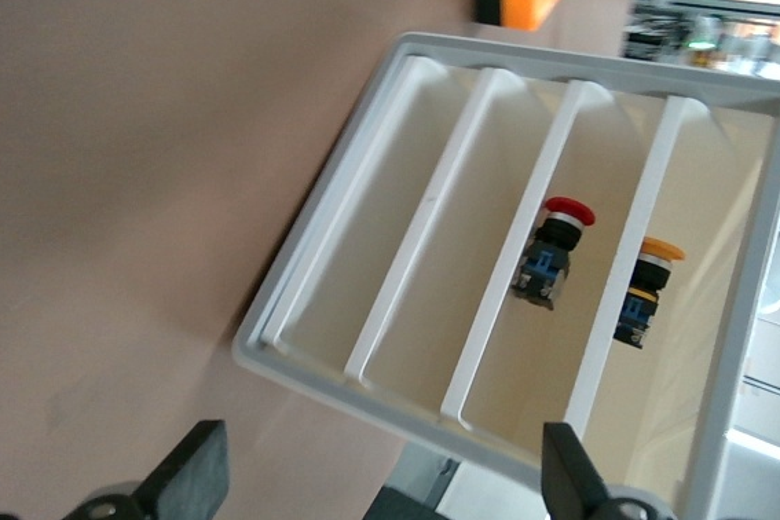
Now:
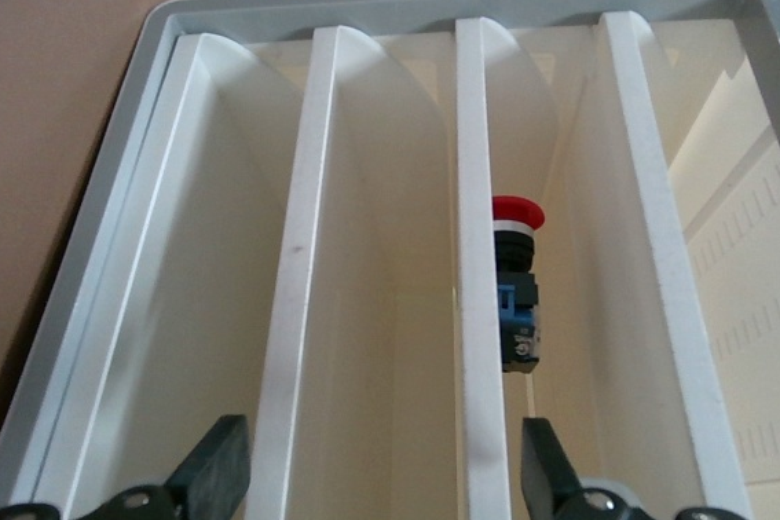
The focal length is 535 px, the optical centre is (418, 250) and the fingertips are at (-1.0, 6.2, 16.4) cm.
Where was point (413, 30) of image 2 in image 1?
[547, 78]
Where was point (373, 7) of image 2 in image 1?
[523, 62]
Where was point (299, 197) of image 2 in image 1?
[441, 171]
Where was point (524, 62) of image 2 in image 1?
[618, 112]
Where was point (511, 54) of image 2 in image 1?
[607, 106]
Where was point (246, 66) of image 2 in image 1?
[442, 78]
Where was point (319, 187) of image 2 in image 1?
[455, 167]
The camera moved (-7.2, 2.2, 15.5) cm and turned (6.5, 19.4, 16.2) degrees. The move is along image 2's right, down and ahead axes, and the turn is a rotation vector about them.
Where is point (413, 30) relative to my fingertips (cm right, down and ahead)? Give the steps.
In image 1: (547, 78)
Lens distortion: small
Corrected for the turn = (547, 78) rotated by (-6.5, -19.4, -16.2) degrees = (322, 141)
Shift in y = 141 - 30 = 111 px
Pixels from centre = 141 - 250 = -109 px
Depth = (focal length × move down - pixels from centre × move ahead) / shift = (535 × 2.2 - (-109) × 15.5) / 111 = (1177 - (-1689.5)) / 111 = 2866.5 / 111 = 25.8 cm
Right of the camera = (x - centre x) × depth / focal length = (413 - 418) × 25.8 / 535 = -0.2 cm
Down from the camera = (y - centre y) × depth / focal length = (30 - 250) × 25.8 / 535 = -10.6 cm
Offset = (right, down, depth) - fingertips = (-0.2, -10.6, 25.8) - (-1.0, 6.2, 16.4) = (0.8, -16.8, 9.4) cm
Would closing now pinch that exact spot? no
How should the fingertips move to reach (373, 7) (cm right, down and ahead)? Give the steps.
In image 1: (523, 62)
Lens distortion: small
Corrected for the turn = (523, 62) rotated by (-6.5, -19.4, -16.2) degrees = (295, 131)
Shift in y = 131 - 7 = 124 px
Pixels from centre = 131 - 250 = -119 px
Depth = (focal length × move down - pixels from centre × move ahead) / shift = (535 × 2.2 - (-119) × 15.5) / 124 = (1177 - (-1844.5)) / 124 = 3021.5 / 124 = 24.4 cm
Right of the camera = (x - centre x) × depth / focal length = (373 - 418) × 24.4 / 535 = -2.1 cm
Down from the camera = (y - centre y) × depth / focal length = (7 - 250) × 24.4 / 535 = -11.1 cm
Offset = (right, down, depth) - fingertips = (-2.1, -11.1, 24.4) - (-1.0, 6.2, 16.4) = (-1.1, -17.3, 8.0) cm
Would closing now pinch that exact spot? no
